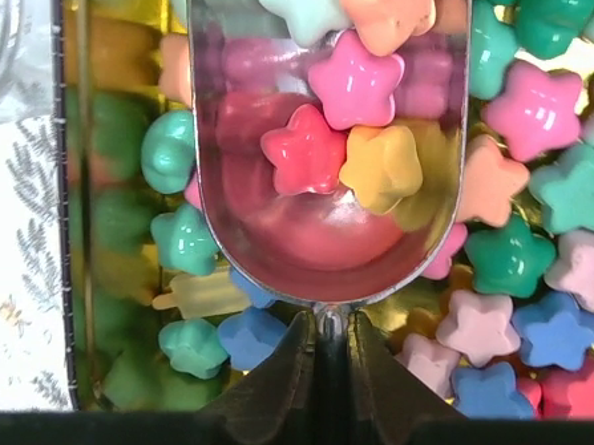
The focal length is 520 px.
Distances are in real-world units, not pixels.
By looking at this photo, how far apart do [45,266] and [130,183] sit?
0.249 feet

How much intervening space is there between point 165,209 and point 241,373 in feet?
0.198

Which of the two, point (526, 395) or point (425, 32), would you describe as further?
point (526, 395)

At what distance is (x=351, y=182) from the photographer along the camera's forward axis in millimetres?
132

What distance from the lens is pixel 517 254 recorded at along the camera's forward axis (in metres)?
0.134

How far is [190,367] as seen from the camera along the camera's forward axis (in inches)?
6.58

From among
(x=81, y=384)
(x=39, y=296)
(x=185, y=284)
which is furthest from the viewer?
(x=39, y=296)

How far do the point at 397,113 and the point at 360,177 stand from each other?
18 millimetres

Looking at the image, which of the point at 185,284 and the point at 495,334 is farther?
the point at 185,284

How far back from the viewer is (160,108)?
153 mm

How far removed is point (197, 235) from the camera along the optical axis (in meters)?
0.154

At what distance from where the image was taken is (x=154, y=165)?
0.145 m

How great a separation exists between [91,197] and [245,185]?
0.036 m

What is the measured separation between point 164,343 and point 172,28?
94mm

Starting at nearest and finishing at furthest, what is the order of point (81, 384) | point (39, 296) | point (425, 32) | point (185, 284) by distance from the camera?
point (425, 32) < point (81, 384) < point (185, 284) < point (39, 296)

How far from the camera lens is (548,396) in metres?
0.144

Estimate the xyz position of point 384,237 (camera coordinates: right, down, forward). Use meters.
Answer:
(0.022, 0.004, 0.128)

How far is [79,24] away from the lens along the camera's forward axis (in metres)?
0.116

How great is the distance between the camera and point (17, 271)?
0.660 ft

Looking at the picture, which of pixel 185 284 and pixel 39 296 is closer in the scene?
pixel 185 284

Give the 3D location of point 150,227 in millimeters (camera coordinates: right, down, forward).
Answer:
(-43, 2, 159)

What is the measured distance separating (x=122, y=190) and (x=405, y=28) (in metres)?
0.081

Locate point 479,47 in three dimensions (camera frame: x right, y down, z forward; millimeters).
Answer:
(42, -41, 121)
